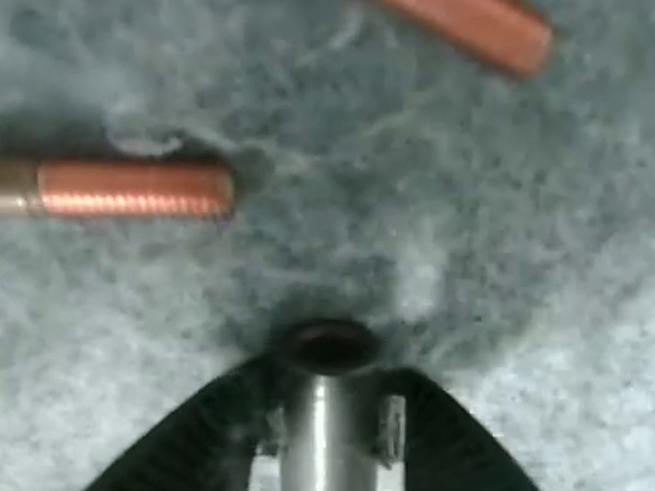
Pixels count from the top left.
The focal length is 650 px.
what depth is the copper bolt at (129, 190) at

Estimated at 10.8 cm.

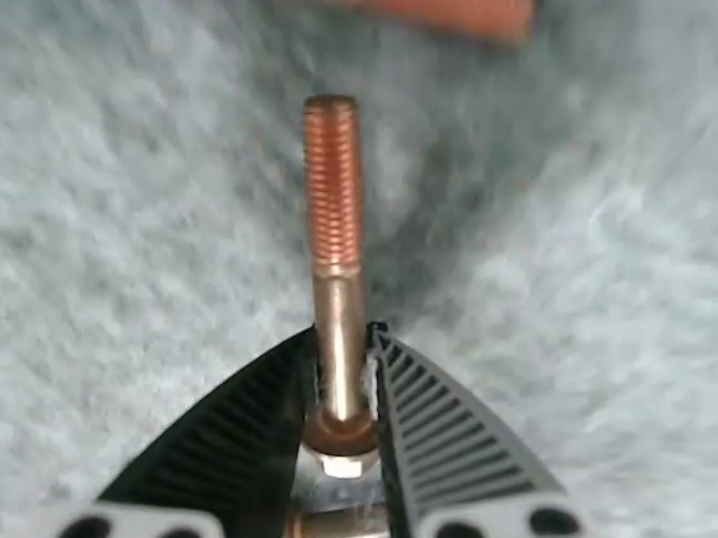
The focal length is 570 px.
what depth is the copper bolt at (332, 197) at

Estimated at 10.2 cm.

